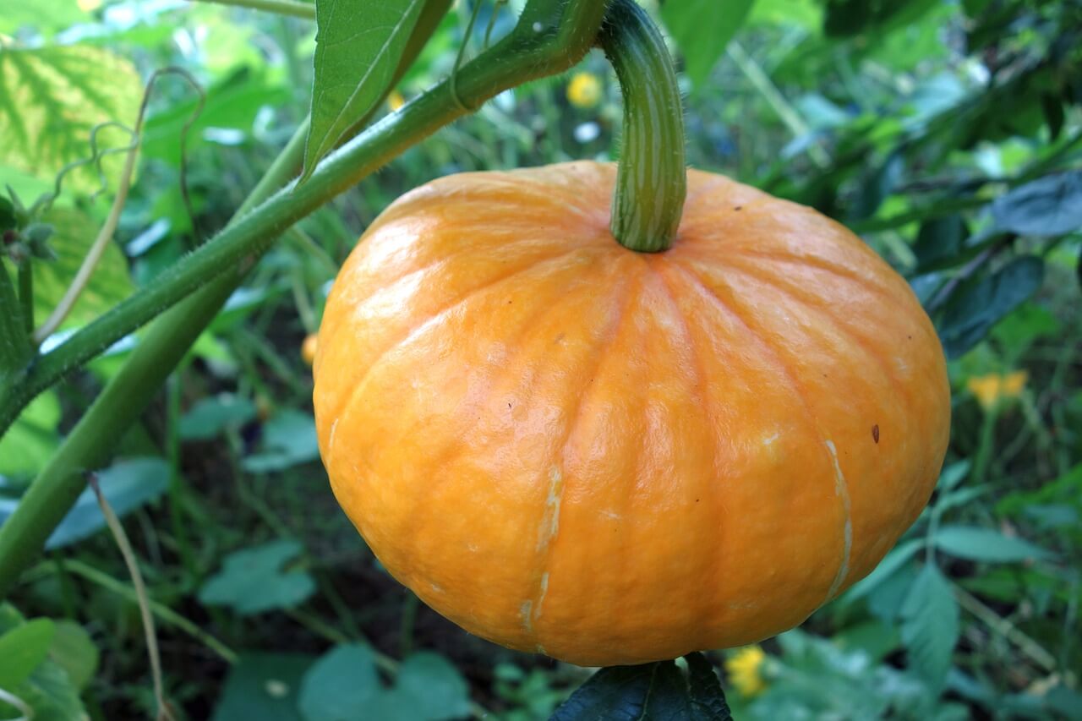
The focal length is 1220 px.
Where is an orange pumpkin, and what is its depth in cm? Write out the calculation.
Location: (622, 413)
Edges: (319, 384), (942, 444)
Apparent size = √((942 − 319)² + (444 − 384)²) = 626 px
Physical size ≈ 20.2 cm
Depth = focal length × physical size / apparent size = 1220 × 20.2 / 626 = 39.4 cm
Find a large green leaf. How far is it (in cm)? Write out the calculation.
Location: (378, 701)
Edges: (302, 687), (468, 692)
Apparent size = √((468 − 302)² + (692 − 687)²) = 166 px
Physical size ≈ 10.3 cm
Depth = focal length × physical size / apparent size = 1220 × 10.3 / 166 = 75.7 cm
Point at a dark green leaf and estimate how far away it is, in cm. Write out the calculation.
Location: (118, 494)
Edges: (46, 544), (165, 461)
Apparent size = √((165 − 46)² + (544 − 461)²) = 145 px
Physical size ≈ 9.0 cm
Depth = focal length × physical size / apparent size = 1220 × 9.0 / 145 = 75.7 cm
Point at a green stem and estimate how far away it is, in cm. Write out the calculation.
Location: (26, 293)
Edges: (24, 258), (28, 335)
Apparent size = √((28 − 24)² + (335 − 258)²) = 77 px
Physical size ≈ 2.8 cm
Depth = focal length × physical size / apparent size = 1220 × 2.8 / 77 = 44.4 cm
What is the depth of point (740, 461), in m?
0.382
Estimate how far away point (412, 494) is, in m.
0.387
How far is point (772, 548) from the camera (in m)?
0.383
